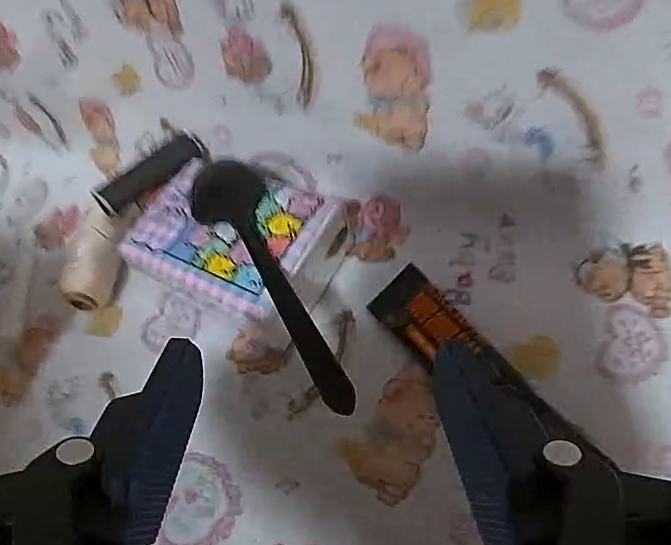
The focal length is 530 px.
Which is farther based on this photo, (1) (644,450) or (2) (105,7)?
(2) (105,7)

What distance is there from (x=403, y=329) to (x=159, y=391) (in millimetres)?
92

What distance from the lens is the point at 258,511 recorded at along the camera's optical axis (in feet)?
0.496

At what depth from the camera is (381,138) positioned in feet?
0.600

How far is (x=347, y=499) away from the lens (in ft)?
0.486

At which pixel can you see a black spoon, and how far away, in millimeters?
(283, 288), 159 millimeters

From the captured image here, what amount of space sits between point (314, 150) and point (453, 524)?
0.142 m

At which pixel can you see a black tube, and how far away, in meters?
[146,186], 0.210 meters

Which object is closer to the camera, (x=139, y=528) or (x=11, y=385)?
(x=139, y=528)

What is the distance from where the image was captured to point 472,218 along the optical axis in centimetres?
18.8

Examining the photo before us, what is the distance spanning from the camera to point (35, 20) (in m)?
0.196

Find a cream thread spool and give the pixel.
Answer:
(86, 267)

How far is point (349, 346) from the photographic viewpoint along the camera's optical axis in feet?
0.578

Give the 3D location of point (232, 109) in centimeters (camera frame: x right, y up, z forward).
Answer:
(-4.2, 6.5, 20.3)

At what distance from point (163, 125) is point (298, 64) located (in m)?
0.087

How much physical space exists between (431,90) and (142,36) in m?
0.123

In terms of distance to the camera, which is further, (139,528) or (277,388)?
(277,388)

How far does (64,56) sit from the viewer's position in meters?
0.212

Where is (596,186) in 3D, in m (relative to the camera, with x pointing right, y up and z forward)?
(0.090, 0.028, 0.163)

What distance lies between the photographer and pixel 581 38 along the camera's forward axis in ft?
0.424

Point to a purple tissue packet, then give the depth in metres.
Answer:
(232, 250), 0.174 metres
